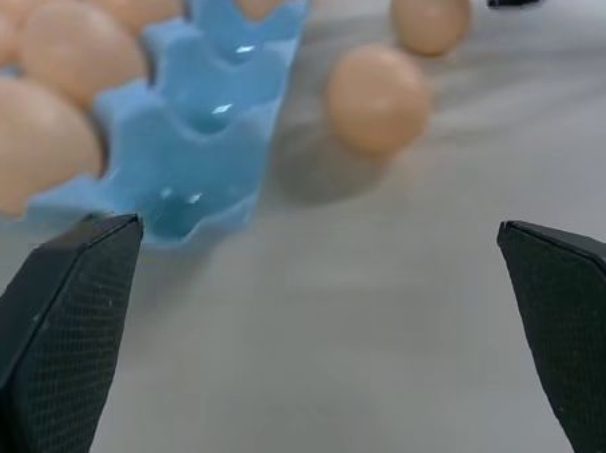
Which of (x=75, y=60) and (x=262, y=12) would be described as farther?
(x=262, y=12)

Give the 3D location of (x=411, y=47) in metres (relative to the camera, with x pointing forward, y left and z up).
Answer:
(0.276, -0.057, 0.095)

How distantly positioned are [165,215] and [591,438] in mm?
126

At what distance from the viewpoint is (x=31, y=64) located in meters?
0.157

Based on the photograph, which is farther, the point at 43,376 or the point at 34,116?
the point at 34,116

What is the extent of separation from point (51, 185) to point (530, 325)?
0.375 ft

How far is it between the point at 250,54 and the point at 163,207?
81mm

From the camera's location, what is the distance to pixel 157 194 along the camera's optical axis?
0.164m

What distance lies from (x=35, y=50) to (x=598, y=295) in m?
0.161

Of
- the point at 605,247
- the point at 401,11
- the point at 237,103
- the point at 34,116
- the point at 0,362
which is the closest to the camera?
the point at 0,362

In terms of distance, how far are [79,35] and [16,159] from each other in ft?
0.173

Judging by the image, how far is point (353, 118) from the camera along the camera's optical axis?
0.206m

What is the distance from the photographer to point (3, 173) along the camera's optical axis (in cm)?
12.7

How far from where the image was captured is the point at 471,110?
0.244 m

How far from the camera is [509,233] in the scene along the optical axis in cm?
10.1

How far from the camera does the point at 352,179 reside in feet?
0.682

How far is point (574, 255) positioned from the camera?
0.258 feet

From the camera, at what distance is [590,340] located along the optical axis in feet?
0.247

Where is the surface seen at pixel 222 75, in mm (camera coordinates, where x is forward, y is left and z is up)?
(194, 30, 57)

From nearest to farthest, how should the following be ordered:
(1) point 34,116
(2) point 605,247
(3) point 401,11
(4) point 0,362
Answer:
(4) point 0,362 < (2) point 605,247 < (1) point 34,116 < (3) point 401,11

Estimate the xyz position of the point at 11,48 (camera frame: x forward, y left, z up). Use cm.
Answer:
(17.7, 10.2, 6.3)

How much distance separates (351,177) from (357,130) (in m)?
0.019

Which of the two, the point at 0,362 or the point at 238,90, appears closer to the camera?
the point at 0,362
